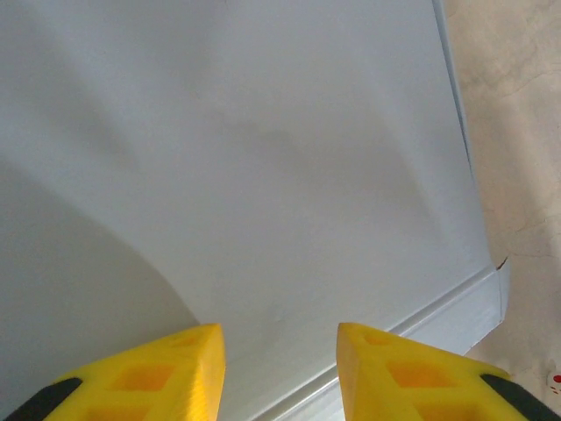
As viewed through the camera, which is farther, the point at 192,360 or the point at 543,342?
the point at 543,342

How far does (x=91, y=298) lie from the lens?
0.336 feet

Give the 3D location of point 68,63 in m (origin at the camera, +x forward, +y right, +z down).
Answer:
(0.103, -0.062, -0.045)

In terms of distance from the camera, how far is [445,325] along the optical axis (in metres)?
0.194

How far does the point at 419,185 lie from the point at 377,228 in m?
0.043

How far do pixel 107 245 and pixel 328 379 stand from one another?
0.336ft

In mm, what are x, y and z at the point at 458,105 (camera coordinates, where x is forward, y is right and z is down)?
(214, 114, -66)

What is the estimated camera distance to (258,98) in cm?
13.5

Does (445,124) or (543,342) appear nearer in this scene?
(445,124)

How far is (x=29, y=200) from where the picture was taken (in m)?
0.097

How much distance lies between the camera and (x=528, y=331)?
248 mm

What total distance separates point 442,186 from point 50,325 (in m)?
0.197

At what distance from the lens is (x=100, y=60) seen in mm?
107

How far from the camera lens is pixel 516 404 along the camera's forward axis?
5.4 centimetres

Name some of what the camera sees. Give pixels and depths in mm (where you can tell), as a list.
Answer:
- long folded edge strip (456, 316)
- paper box (263, 158): 134 mm

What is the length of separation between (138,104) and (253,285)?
74mm

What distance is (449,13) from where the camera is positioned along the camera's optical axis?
0.703 feet

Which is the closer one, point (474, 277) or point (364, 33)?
point (364, 33)
